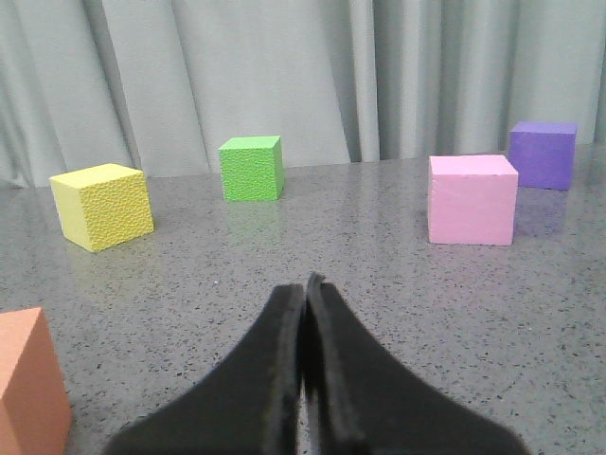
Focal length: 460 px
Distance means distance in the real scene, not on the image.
* **Euclidean distance pixel (405, 291) to pixel (265, 113):** 38 centimeters
* **pixel (178, 362) range from camera:** 26 centimeters
* **closest to lens, pixel (502, 113) or pixel (538, 296):** Pixel (538, 296)
* **more distant: pixel (405, 291) or pixel (418, 225):** Pixel (418, 225)
